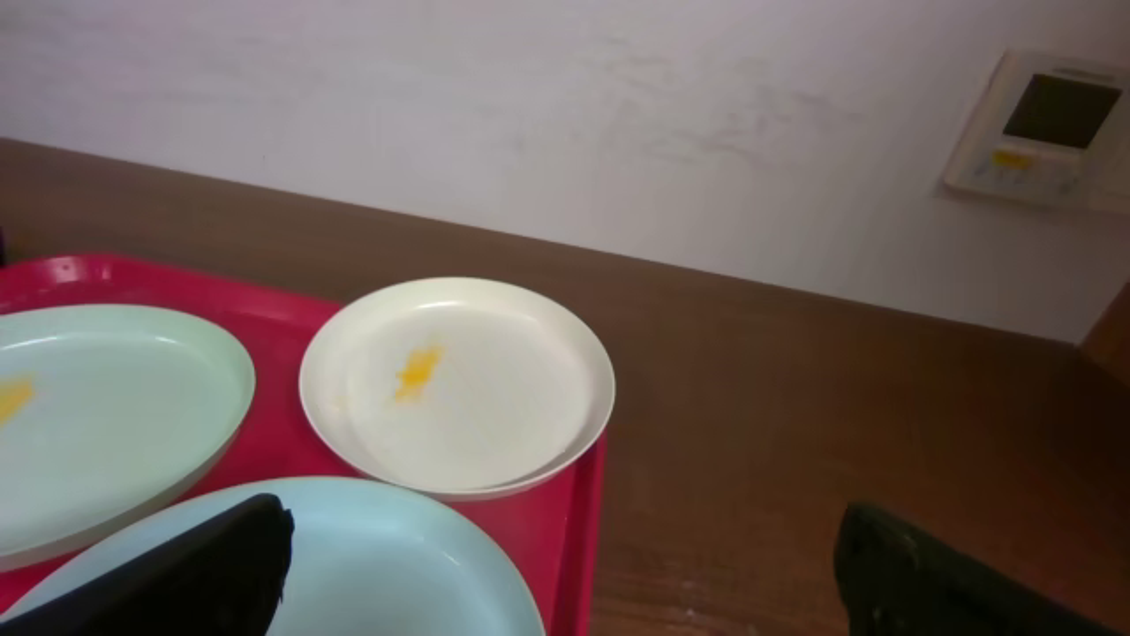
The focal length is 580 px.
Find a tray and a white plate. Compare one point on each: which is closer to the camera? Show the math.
Tray: pixel (539, 522), depth: about 29.5 cm
White plate: pixel (456, 382), depth: about 36.5 cm
Compare the depths: 29.5 < 36.5
Closer: tray
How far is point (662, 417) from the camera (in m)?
0.392
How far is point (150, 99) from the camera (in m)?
0.585
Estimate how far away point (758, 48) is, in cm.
51.6
